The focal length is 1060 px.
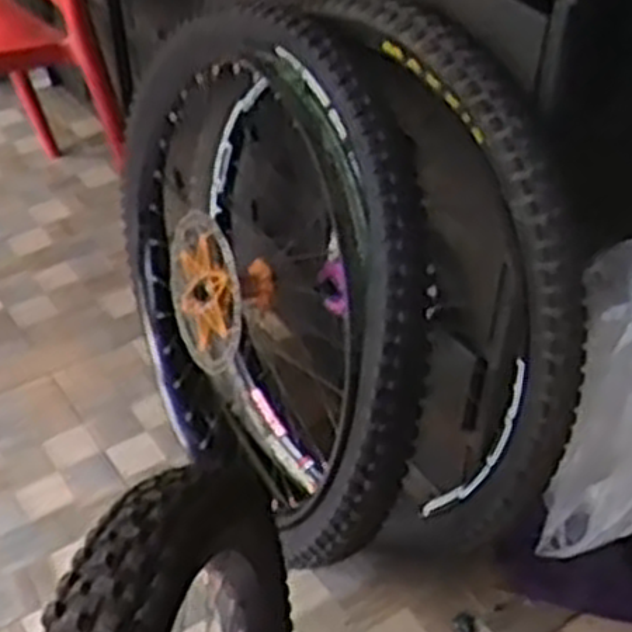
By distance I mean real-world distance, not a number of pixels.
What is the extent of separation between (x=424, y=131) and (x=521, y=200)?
0.195 metres

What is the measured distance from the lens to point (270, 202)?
151.6 cm

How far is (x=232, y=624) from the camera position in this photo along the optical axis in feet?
3.076

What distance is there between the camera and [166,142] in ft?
4.897

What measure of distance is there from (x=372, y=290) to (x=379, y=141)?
0.151 m

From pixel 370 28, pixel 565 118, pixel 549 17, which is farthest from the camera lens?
pixel 565 118

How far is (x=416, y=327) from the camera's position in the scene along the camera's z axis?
107.2 centimetres

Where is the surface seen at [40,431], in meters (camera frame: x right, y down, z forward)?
(-0.410, 0.171, 1.611)

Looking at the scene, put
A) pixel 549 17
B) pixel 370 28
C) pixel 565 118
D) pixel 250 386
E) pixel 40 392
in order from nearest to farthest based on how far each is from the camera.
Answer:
pixel 549 17, pixel 370 28, pixel 565 118, pixel 250 386, pixel 40 392

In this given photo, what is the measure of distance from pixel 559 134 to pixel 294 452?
567 mm

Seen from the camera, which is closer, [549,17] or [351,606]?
[549,17]

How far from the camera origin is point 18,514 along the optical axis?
1481mm

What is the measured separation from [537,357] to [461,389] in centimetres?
27.8

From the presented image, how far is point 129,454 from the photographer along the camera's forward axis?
160.7 centimetres

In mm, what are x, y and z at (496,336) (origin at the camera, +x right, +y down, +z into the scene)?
(209, 24, 1216)

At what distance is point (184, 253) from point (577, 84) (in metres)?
0.530

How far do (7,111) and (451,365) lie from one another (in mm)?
1476

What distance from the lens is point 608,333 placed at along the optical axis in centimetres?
106.2

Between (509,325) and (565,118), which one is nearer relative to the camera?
(509,325)

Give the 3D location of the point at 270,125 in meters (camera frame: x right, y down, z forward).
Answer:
(-0.061, -0.253, 1.400)

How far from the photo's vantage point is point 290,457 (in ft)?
4.874

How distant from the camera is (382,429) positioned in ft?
3.516

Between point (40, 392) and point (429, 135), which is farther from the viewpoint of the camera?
point (40, 392)
